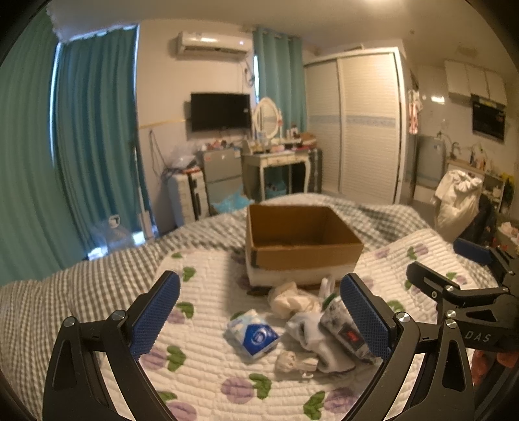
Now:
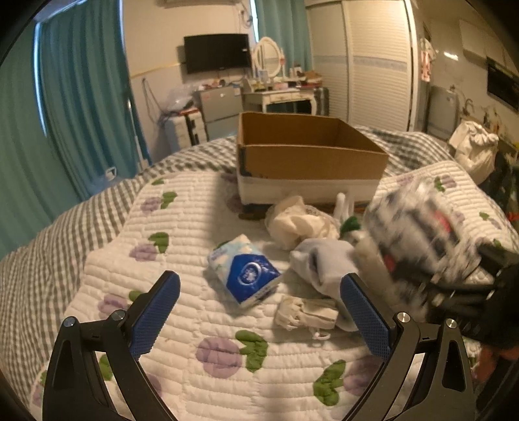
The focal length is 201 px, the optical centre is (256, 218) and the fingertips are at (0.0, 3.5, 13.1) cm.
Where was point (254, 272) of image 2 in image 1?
[262, 336]
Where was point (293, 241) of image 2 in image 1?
[288, 313]
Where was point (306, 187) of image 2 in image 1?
[299, 274]
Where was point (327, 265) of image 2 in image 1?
[310, 332]
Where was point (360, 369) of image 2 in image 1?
[335, 396]
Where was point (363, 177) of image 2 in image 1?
[343, 263]
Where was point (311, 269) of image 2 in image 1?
[300, 334]
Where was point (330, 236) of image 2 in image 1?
[314, 310]
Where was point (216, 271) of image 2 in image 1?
[235, 334]
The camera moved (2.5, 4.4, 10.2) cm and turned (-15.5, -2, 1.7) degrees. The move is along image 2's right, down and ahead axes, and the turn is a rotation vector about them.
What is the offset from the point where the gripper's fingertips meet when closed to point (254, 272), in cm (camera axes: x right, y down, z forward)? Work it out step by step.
Same point in image 1: (262, 336)
Lens distortion: too large to triangulate
Depth ≈ 20.0 cm
Right of the camera = (x - centre x) * depth / focal length = (254 - 256) * 20.0 / 201 = -0.2 cm
Down from the camera = (y - centre y) * depth / focal length = (272 - 218) * 20.0 / 201 = 5.4 cm
Offset = (right, down, depth) - fingertips = (-0.2, 5.4, 20.0) - (0.0, 3.5, 13.1) = (-0.2, 1.9, 6.9) cm
Is that point where the fingertips would close? no
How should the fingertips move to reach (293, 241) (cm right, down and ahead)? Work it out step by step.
Same point in image 1: (288, 313)
Lens distortion: too large to triangulate
Depth ≈ 23.8 cm
Right of the camera = (x - centre x) * depth / focal length = (293 - 256) * 23.8 / 201 = 4.4 cm
Down from the camera = (y - centre y) * depth / focal length = (241 - 218) * 23.8 / 201 = 2.7 cm
Offset = (right, down, depth) - fingertips = (4.4, 2.7, 23.8) - (0.0, 3.5, 13.1) = (4.4, -0.8, 10.7) cm
Is that point where the fingertips would close? no
